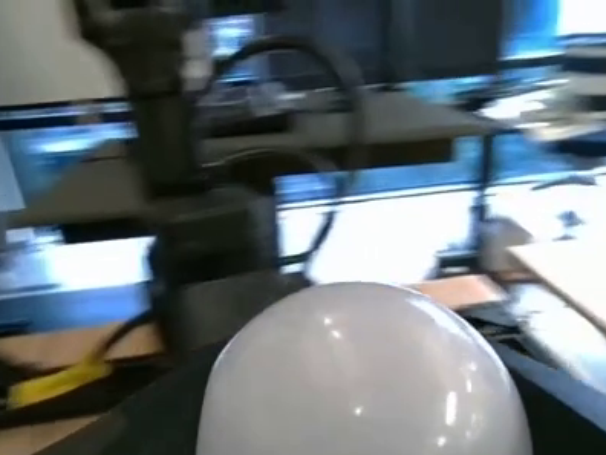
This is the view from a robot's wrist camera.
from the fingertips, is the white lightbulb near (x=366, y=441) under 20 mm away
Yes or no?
No.
